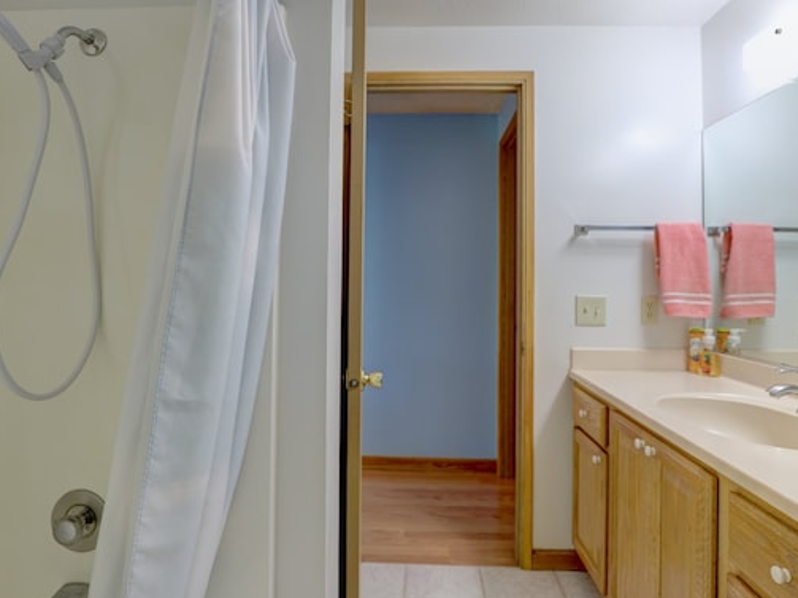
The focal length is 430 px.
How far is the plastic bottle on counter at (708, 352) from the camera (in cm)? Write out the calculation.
Edge pixels: (708, 328), (711, 376)
Real span ≈ 20.3 cm
Span in pixels = sqrt((711 - 708)^2 + (376 - 328)^2) = 48 px
Distance = focal length * real span / span in pixels = 430 * 20.3 / 48 = 181.9 cm
